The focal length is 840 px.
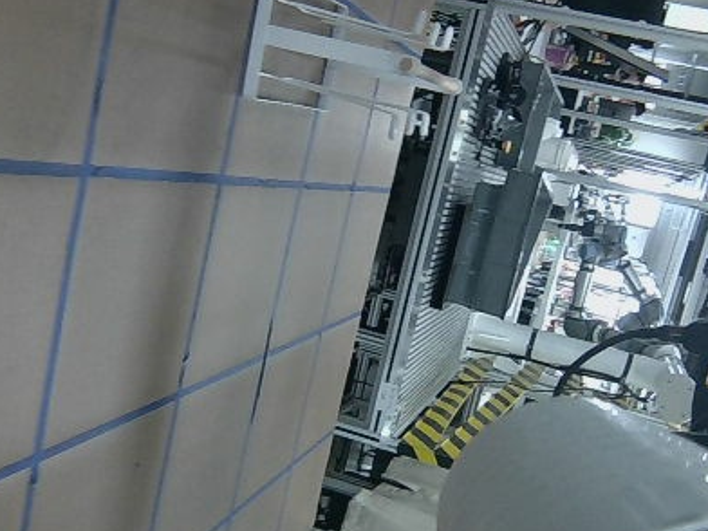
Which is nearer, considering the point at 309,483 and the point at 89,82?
the point at 89,82

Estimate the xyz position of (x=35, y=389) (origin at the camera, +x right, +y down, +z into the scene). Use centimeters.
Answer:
(-25.3, 9.9, 66.9)

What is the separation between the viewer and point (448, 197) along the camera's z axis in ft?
7.19

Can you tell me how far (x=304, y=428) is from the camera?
1.43 metres

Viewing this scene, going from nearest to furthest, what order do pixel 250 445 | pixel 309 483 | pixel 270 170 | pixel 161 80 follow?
1. pixel 161 80
2. pixel 270 170
3. pixel 250 445
4. pixel 309 483

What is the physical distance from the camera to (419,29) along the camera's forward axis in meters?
1.50

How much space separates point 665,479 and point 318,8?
37.64 inches

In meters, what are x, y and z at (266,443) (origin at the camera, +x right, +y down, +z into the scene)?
(-0.132, 0.269, 1.255)

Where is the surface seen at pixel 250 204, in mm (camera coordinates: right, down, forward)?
(-120, -69, 981)

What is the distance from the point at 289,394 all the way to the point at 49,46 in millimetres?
799

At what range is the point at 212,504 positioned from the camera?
110.4cm

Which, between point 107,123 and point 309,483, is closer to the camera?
point 107,123

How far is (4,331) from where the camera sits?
0.62 m

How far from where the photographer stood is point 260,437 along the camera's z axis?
1223mm

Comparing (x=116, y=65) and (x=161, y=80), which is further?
(x=161, y=80)

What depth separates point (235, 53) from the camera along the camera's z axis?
0.86 metres

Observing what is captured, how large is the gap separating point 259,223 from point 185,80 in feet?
0.89

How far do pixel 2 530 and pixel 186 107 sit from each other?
0.40 metres

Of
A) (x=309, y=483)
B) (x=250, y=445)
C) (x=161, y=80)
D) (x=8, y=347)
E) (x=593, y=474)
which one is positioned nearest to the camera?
(x=593, y=474)

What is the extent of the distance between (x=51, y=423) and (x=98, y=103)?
26.6 centimetres

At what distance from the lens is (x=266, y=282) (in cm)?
109.3

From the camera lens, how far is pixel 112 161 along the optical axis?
698 mm

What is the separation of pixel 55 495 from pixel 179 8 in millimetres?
438
